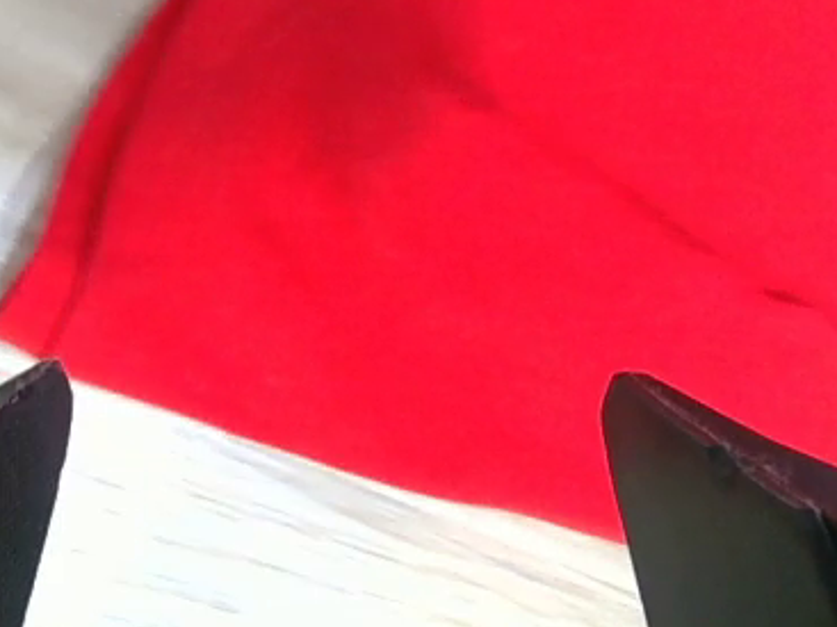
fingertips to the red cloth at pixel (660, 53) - 13.6cm.
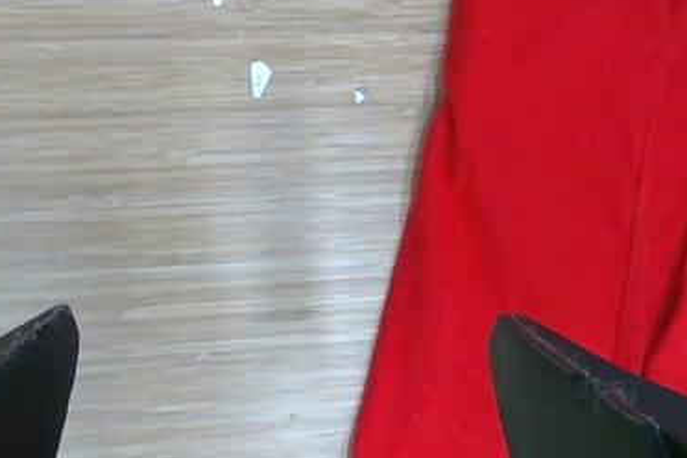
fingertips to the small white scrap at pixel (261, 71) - 20.5cm.
